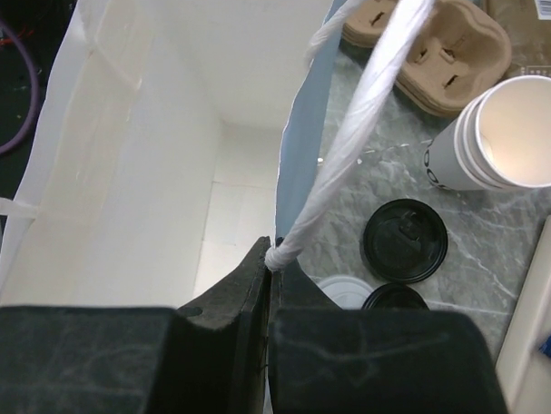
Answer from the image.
- Which lies at the greater depth: the surface at (446, 63) or the surface at (250, 276)? Tell me briefly.
- The surface at (446, 63) is the farther one.
- Less than 600 mm between the lens and the surface at (388, 296)?
- Yep.
- What's the depth of the surface at (407, 259) in this frame, in mm? Tell me briefly.
- That's 394 mm.
